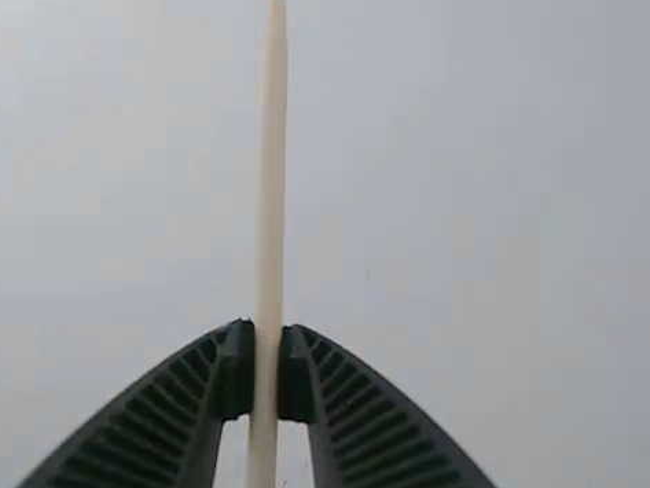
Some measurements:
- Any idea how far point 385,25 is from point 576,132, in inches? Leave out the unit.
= 4.7
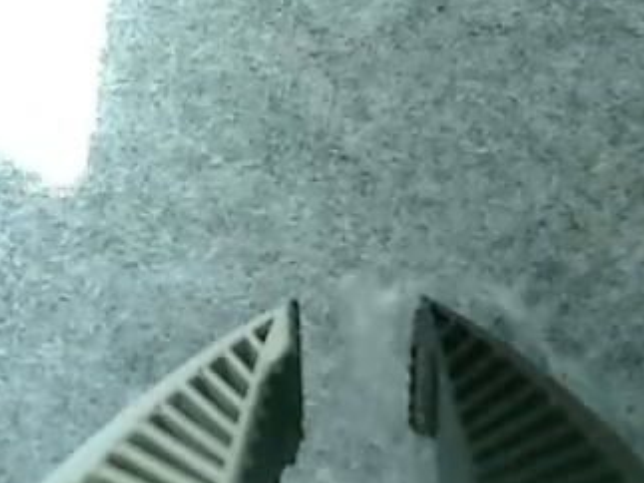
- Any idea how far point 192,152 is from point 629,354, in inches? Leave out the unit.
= 4.1
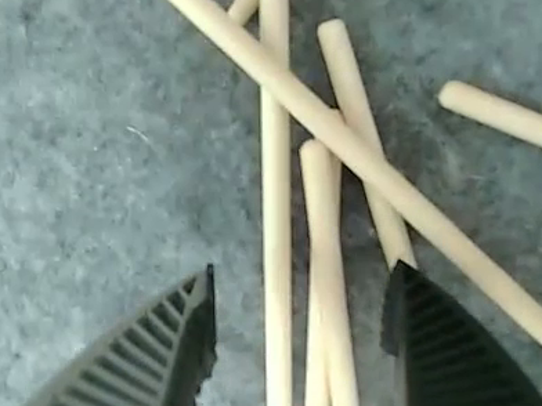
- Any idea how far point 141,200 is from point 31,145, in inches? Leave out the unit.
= 1.1
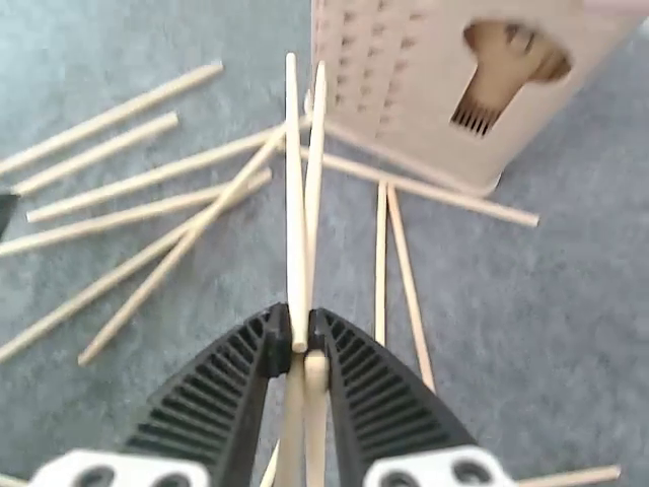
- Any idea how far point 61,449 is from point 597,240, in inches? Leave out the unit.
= 13.5
